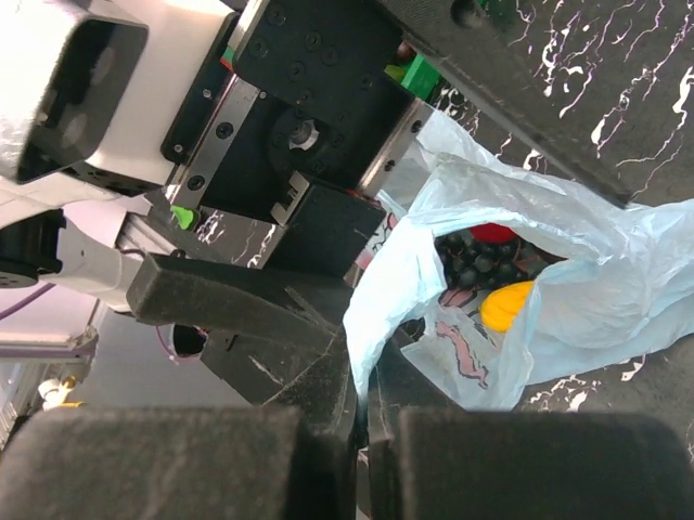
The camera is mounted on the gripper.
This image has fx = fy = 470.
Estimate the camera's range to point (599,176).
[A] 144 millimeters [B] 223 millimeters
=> A
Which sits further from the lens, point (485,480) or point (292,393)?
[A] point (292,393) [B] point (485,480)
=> A
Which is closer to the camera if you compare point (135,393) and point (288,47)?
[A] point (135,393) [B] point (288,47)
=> B
